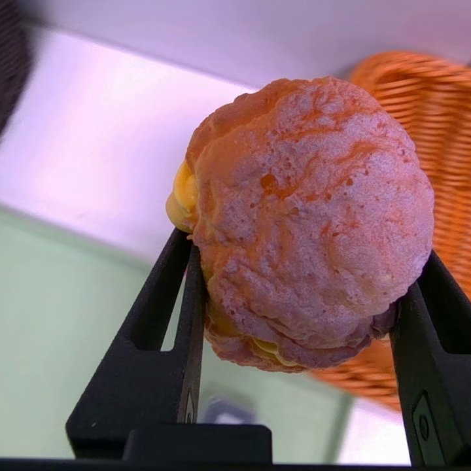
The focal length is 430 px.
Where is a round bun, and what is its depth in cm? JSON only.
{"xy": [309, 220], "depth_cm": 9.2}
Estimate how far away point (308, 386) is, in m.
0.281
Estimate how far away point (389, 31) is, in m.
0.259
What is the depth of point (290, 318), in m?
0.097
